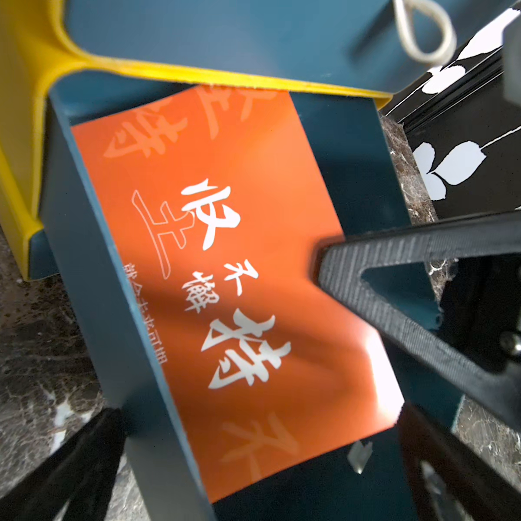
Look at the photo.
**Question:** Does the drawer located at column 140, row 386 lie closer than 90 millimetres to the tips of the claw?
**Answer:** yep

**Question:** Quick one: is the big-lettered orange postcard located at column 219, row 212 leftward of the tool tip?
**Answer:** yep

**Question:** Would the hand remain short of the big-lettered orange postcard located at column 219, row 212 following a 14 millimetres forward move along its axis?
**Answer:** yep

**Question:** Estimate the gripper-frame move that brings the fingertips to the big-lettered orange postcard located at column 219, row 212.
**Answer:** left: 13 millimetres, up: 53 millimetres, forward: 36 millimetres

